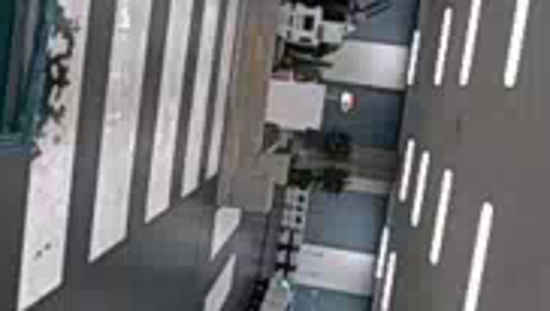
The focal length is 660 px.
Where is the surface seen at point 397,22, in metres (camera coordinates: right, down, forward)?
(2.704, -2.978, 14.735)

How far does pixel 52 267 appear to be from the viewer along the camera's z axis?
2.83m

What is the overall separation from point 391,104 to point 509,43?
8159 mm

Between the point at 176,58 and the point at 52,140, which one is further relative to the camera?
the point at 176,58

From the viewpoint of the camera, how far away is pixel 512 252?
5.50 m

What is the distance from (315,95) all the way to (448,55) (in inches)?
96.84

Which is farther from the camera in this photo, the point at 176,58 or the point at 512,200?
the point at 512,200

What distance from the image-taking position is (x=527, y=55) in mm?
6014

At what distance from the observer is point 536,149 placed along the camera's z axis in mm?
5316

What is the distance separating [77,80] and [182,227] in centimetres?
271.2

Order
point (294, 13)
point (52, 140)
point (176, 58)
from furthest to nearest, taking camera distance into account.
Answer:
point (294, 13), point (176, 58), point (52, 140)

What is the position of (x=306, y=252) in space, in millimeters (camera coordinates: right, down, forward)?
(718, 2267, 15542)

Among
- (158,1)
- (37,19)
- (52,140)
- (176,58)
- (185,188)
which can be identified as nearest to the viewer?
(37,19)

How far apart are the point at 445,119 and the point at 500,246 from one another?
401.1 cm

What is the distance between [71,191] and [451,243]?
5.90 meters

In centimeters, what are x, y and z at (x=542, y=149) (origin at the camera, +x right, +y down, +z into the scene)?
(204.4, -5.0, 514.2)

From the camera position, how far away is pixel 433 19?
1252.7 centimetres

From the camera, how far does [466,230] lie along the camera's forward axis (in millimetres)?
7238

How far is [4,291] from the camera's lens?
239.8 cm

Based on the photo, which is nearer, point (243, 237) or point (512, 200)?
point (512, 200)

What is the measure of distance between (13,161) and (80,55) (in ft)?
2.08

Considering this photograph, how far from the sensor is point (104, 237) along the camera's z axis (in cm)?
342.7

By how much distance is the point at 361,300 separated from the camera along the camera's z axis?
15.35m
